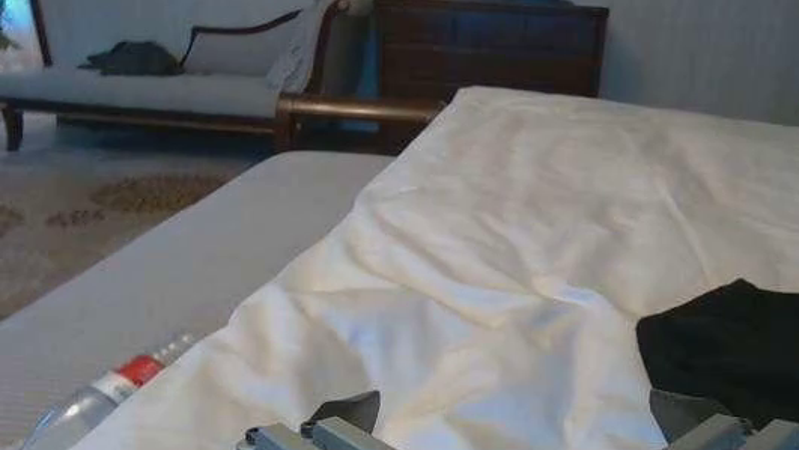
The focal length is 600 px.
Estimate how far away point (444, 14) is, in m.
2.89
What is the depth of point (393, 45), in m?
2.96
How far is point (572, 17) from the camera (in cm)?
285.9
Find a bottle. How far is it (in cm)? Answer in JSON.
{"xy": [62, 428], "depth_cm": 51.1}
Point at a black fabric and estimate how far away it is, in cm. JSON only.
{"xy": [128, 59], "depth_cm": 315.1}
